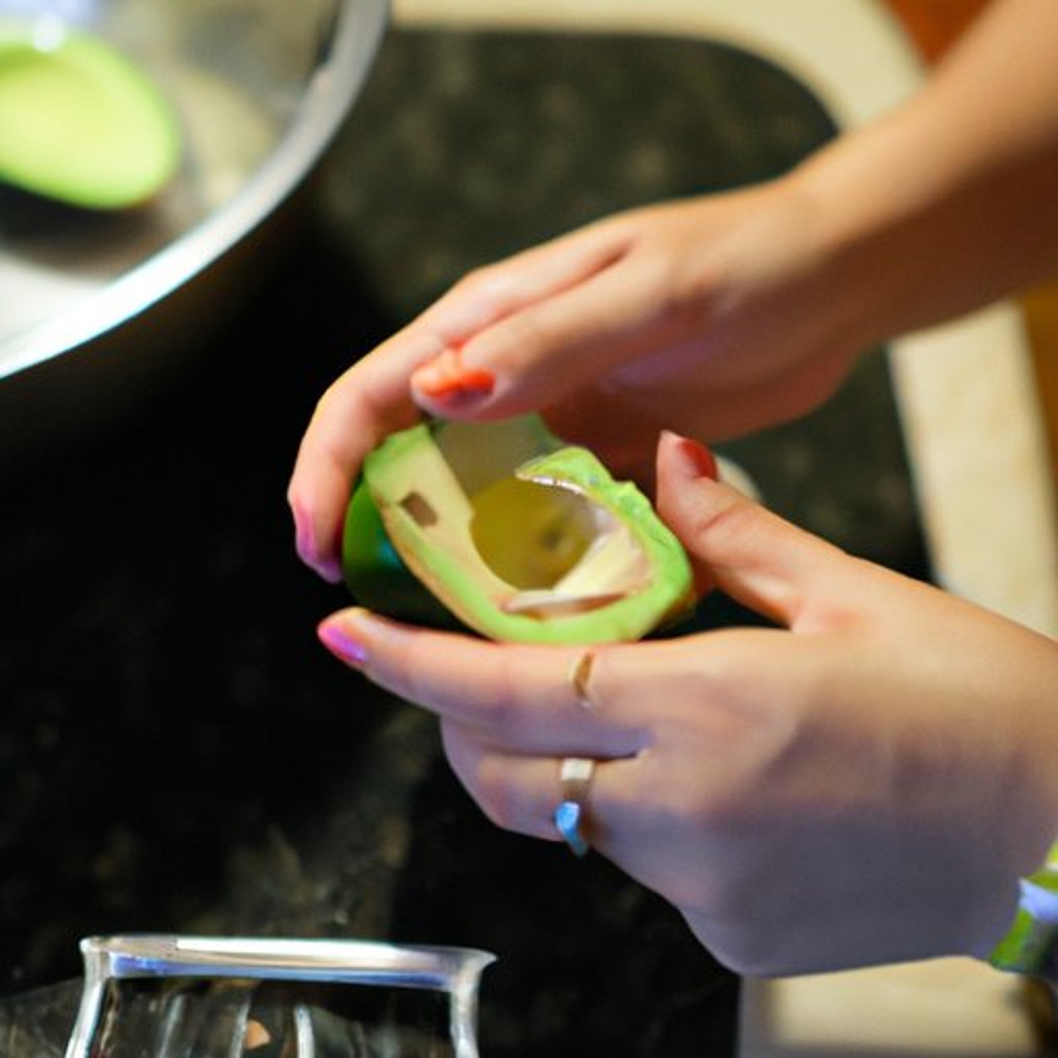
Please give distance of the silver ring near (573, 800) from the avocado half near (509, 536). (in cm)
Straight line: 6.0 cm.

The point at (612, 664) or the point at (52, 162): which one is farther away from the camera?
The point at (52, 162) is the farther one.

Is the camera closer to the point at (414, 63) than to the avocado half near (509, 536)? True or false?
false

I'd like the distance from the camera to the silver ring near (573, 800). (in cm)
About 46.5 cm from the camera.

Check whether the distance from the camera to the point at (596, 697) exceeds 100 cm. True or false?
false

